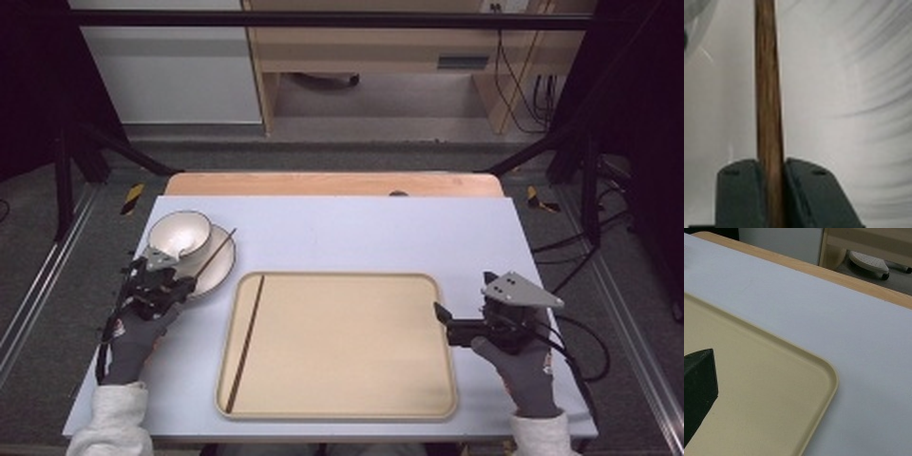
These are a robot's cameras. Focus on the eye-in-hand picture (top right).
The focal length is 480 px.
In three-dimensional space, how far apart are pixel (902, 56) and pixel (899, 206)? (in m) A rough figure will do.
About 0.05 meters apart.

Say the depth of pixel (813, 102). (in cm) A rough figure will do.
Depth: 15 centimeters.

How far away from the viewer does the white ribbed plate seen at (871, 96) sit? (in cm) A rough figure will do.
Close to 14 centimeters.

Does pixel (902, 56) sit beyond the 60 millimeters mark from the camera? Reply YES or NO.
YES.

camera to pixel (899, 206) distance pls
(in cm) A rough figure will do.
Approximately 12 centimeters.

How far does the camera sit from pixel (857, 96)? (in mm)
That's 147 millimeters.

